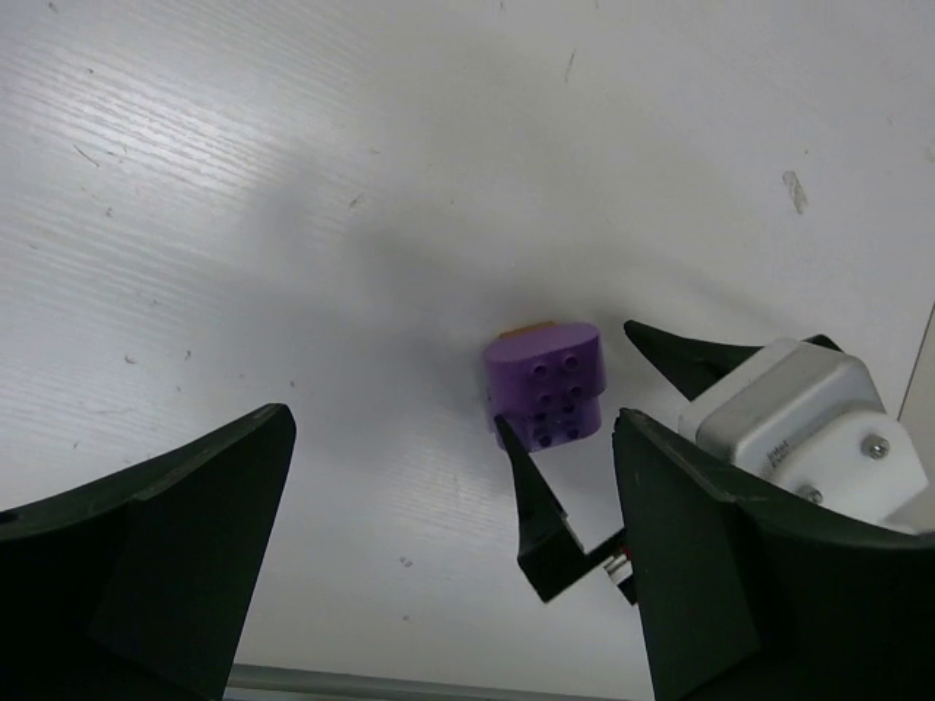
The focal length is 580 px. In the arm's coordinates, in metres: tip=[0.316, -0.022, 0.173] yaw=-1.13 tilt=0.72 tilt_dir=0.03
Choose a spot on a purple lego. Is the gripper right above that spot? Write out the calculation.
Purple lego: at (547, 380)
Where the gripper would land: (357, 319)
Error right in the image ≈ 0.084 m
Error up in the image ≈ -0.026 m
Image right, in the arm's axes = (cos(yaw), sin(yaw)) = (cos(-1.13), sin(-1.13)) = (0.427, -0.904)
Image up, in the arm's axes = (-sin(yaw), cos(yaw)) = (0.904, 0.427)
Move = error right × image right + error up × image up = 0.084 × (0.427, -0.904) + (-0.026) × (0.904, 0.427) = (0.012, -0.087) m
New position = tip + move = (0.316, -0.022) + (0.012, -0.087) = (0.328, -0.109) m
Length of the move = √(0.012² + (-0.087)²) = 0.088 m
Lined up (within 0.02 m)? 0.088 ≥ 0.02, so no
